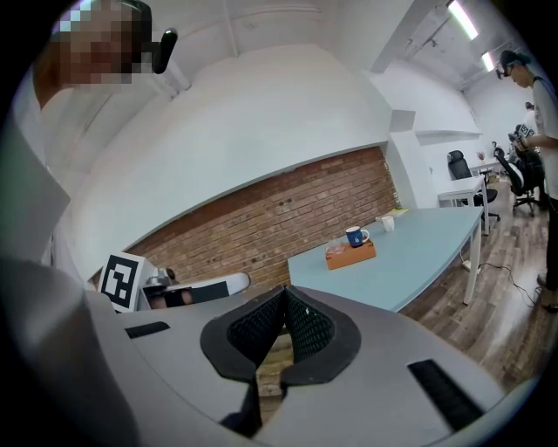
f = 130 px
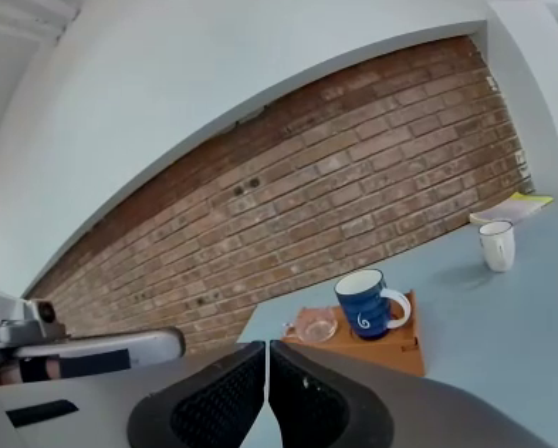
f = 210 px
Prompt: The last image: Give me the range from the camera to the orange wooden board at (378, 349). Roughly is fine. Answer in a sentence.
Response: It's 11 inches away.

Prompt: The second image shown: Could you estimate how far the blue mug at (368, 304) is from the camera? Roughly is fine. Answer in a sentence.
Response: It's 11 inches away.

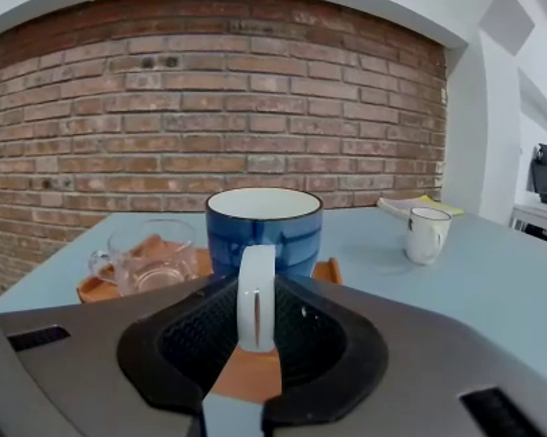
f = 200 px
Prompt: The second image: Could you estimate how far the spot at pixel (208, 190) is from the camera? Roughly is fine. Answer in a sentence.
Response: The spot at pixel (208, 190) sits about 32 inches away.

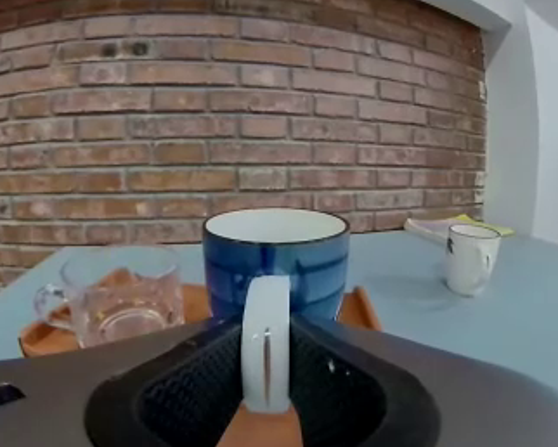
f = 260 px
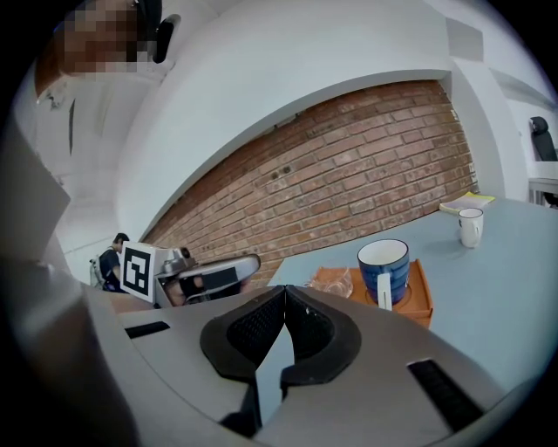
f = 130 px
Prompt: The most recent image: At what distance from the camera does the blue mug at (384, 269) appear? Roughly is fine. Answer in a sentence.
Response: I'd say 6 inches.

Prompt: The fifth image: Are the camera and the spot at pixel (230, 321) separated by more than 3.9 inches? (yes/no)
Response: No.

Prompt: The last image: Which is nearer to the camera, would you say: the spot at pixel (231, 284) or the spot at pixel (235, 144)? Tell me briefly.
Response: Looks like the spot at pixel (231, 284).

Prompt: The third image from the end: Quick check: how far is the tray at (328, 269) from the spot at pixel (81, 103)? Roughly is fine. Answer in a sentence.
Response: I'd say 29 inches.

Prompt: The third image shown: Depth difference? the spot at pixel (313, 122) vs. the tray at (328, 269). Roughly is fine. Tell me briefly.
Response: by 13 inches

